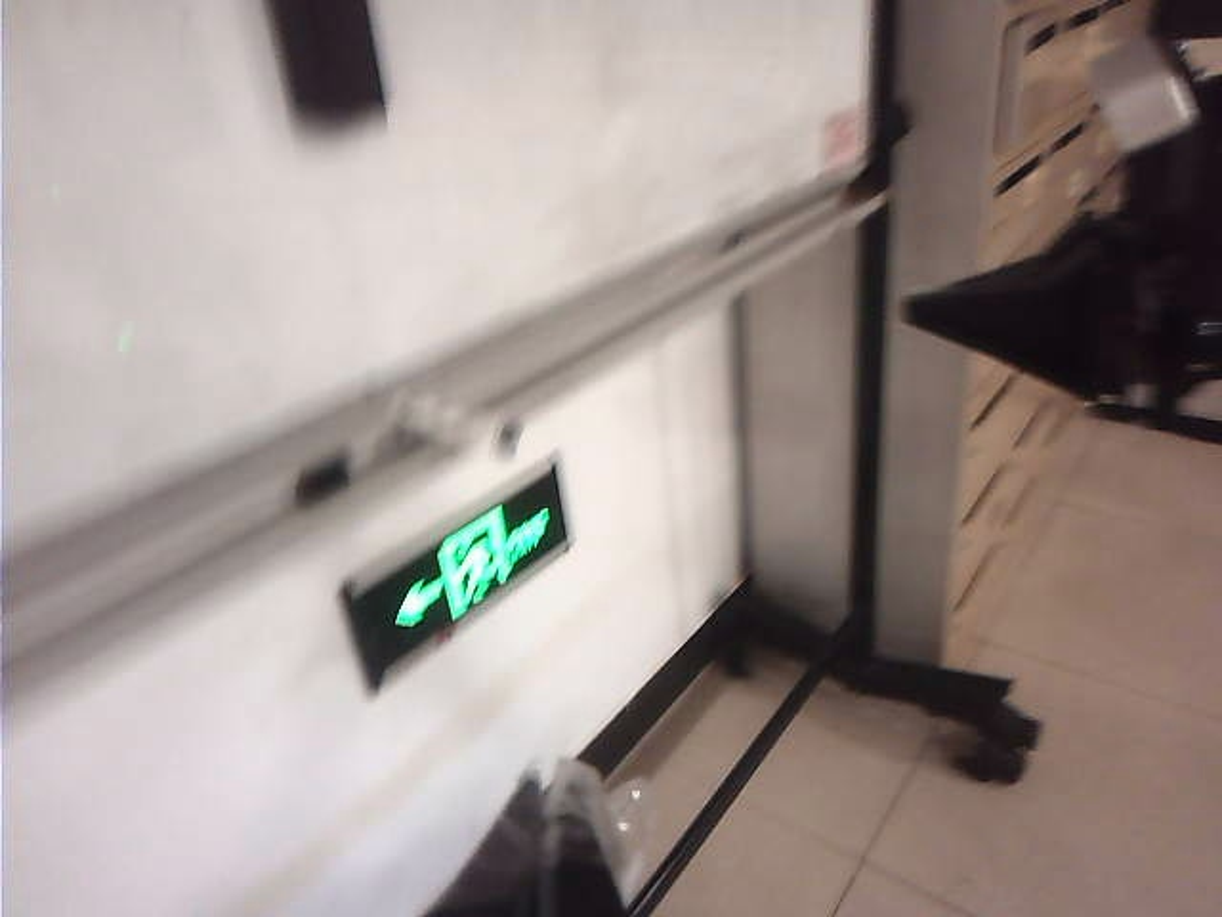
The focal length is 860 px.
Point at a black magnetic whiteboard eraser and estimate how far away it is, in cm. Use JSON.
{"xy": [327, 54], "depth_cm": 48.1}
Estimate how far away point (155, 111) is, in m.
0.42
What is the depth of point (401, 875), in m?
1.18
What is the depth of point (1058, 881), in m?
1.33
